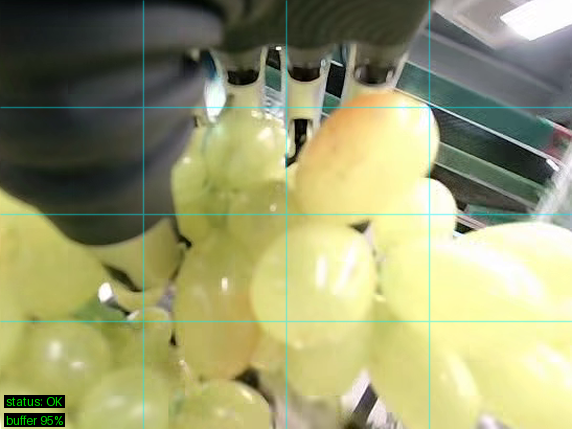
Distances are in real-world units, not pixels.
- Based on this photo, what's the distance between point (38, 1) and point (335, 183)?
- About 6.3 cm, straight-line.
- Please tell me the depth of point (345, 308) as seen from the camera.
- Depth: 7.7 cm.
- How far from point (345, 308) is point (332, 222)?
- It comes to 2.1 cm.
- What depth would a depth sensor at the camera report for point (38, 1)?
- That's 3.9 cm.
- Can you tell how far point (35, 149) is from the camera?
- Roughly 4.9 cm from the viewpoint.
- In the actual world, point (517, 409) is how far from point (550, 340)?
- I'd say 1.9 cm.
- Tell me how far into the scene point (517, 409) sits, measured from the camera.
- It's 8.7 cm away.
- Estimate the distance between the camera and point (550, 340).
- Its depth is about 8.7 cm.
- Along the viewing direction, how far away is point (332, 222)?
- Point (332, 222) sits about 8.5 cm away.
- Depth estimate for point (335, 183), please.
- Close to 8.1 cm.
